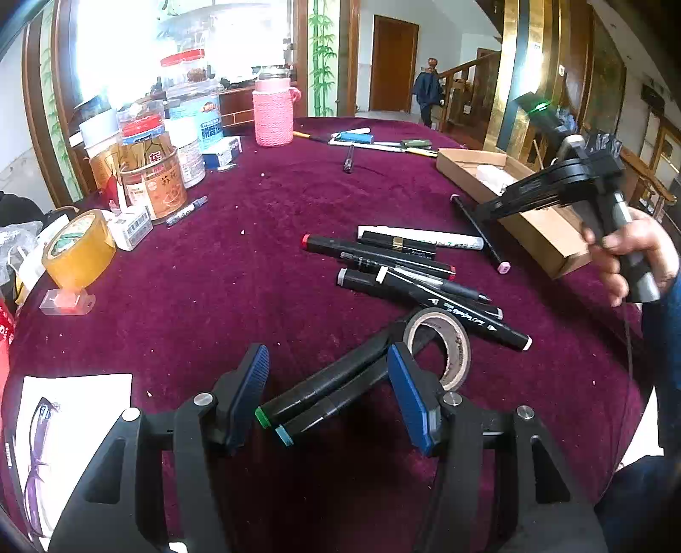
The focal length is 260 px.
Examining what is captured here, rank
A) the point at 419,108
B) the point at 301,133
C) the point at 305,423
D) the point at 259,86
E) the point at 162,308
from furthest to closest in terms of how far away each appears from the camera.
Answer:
1. the point at 419,108
2. the point at 301,133
3. the point at 259,86
4. the point at 162,308
5. the point at 305,423

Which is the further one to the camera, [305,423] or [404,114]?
[404,114]

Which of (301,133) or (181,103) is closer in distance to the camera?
(181,103)

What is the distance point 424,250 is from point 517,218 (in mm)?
167

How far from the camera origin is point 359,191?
345mm

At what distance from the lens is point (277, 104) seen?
16.11 inches

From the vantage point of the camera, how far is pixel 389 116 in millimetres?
3958

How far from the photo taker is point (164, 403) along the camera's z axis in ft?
0.469

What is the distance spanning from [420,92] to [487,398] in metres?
3.460

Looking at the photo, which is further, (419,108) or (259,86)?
(419,108)

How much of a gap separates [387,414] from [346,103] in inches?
55.93

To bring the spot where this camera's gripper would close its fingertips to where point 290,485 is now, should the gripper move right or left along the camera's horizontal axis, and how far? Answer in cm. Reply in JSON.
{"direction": "left", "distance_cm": 2.1}

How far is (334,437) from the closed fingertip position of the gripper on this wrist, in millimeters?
61

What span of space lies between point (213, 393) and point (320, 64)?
58.78 inches

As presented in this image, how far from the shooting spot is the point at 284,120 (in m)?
0.440

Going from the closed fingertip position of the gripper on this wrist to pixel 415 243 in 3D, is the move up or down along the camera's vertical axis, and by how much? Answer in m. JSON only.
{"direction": "up", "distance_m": 0.069}

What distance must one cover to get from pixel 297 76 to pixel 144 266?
1172 millimetres

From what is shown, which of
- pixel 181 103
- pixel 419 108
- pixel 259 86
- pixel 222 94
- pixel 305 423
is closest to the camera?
pixel 305 423

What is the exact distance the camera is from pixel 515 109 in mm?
1350

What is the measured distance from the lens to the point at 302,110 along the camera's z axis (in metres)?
1.090

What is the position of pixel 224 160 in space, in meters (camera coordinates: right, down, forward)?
(-0.180, -0.210, 0.405)

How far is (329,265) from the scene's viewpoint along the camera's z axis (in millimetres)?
241

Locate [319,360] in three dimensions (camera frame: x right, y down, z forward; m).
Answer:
(-0.005, 0.056, 0.176)

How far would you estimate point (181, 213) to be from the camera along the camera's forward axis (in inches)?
11.54

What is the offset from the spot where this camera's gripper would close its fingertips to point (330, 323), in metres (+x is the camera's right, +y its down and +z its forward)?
(0.003, -0.001, 0.066)

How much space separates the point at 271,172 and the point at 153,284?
0.827 feet

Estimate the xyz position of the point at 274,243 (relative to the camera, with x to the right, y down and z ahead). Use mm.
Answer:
(-53, -37, 262)
